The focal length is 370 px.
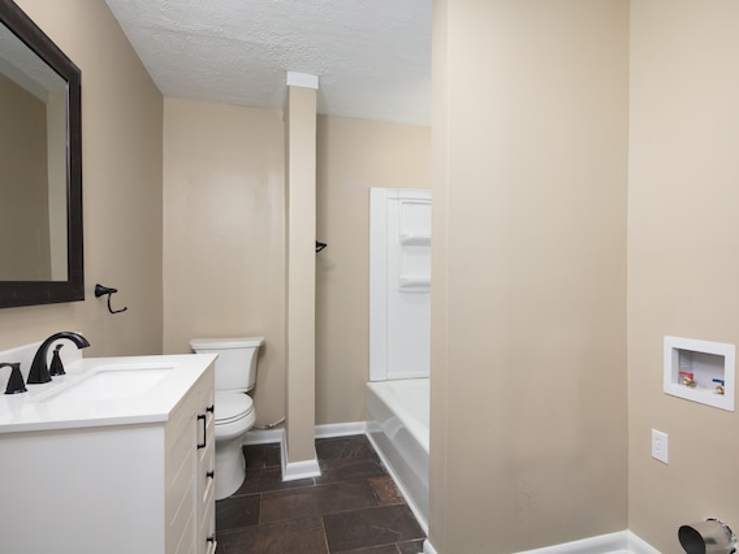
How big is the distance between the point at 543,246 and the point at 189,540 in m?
1.61

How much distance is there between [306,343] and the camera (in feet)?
7.56

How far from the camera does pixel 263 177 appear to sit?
9.14 ft

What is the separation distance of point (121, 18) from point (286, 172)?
106 cm

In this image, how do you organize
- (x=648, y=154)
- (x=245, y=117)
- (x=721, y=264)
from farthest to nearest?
(x=245, y=117) > (x=648, y=154) > (x=721, y=264)

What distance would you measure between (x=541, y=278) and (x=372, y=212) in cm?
170

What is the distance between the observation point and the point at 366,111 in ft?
9.15

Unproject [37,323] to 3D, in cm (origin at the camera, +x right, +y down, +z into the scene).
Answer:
(-109, 15, 123)

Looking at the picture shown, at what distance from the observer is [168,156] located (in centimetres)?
263

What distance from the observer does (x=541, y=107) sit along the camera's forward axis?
1.44 metres

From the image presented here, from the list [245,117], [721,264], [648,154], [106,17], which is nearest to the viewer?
[721,264]

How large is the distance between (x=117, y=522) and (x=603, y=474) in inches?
67.9

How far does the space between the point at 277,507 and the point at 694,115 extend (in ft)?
8.36

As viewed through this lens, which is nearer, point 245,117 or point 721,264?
point 721,264

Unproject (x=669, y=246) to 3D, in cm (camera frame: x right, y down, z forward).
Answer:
(114, -12, 136)

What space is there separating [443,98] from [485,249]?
1.97 feet

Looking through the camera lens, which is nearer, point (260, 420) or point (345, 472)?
point (345, 472)

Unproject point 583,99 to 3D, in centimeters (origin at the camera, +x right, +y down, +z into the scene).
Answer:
(88, -73, 148)

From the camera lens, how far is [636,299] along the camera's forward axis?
59.0 inches

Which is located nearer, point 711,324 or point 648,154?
point 711,324

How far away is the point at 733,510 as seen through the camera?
116 centimetres

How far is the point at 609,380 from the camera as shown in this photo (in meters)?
1.52

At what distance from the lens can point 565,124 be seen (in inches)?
57.7
